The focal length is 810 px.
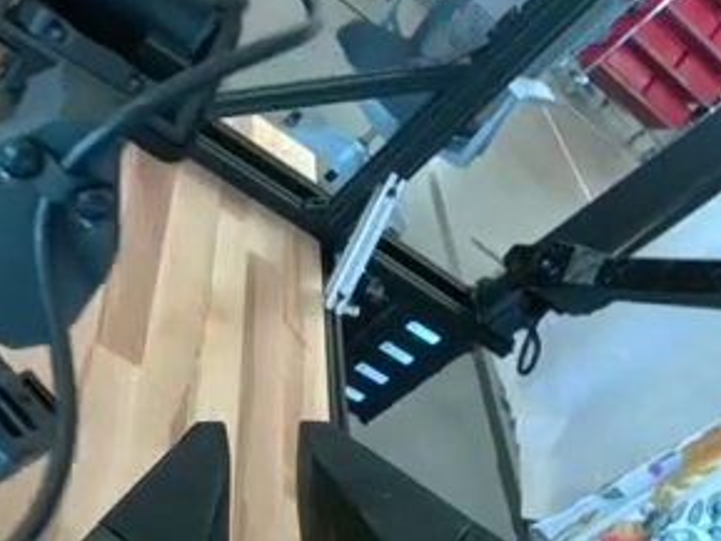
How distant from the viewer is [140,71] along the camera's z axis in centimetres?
27.5

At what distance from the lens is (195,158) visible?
0.81 meters

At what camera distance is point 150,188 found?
729 millimetres

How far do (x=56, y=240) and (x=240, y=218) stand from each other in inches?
22.90

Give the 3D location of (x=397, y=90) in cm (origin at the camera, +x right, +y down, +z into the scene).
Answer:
(2.9, -16.4, 77.5)

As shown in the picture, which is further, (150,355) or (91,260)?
(150,355)

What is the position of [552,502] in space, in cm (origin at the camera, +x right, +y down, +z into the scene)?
(57.1, 71.4, 259.4)

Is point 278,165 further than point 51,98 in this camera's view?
Yes

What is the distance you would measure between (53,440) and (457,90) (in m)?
0.57

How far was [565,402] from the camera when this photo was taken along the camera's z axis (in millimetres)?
2840

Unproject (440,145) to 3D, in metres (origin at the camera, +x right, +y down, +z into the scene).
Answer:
(0.071, -0.118, 0.812)

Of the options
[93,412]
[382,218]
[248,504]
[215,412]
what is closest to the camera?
[93,412]

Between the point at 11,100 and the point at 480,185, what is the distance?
151.85 inches

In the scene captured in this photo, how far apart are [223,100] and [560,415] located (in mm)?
2275

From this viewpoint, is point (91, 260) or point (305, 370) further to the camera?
point (305, 370)

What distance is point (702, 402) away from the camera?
2413mm

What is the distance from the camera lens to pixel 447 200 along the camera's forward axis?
362.9 centimetres

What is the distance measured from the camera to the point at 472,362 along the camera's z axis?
2971 mm

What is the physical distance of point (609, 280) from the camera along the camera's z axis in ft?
3.02

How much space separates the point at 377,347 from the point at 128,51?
2.386 feet

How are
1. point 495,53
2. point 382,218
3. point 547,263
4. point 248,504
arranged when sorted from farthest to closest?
1. point 547,263
2. point 382,218
3. point 495,53
4. point 248,504

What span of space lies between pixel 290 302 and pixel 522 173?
4.04 metres

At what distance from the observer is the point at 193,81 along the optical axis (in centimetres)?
26.9
